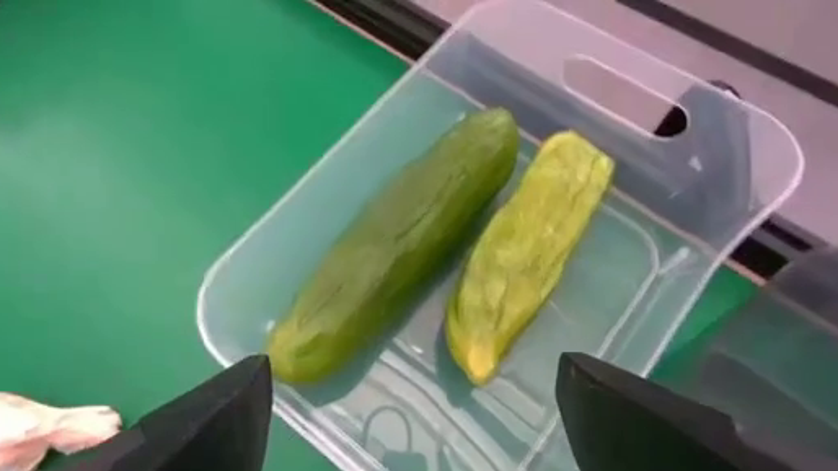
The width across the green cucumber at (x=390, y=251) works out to 42 mm.
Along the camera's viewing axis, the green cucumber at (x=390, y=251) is 221 mm out.
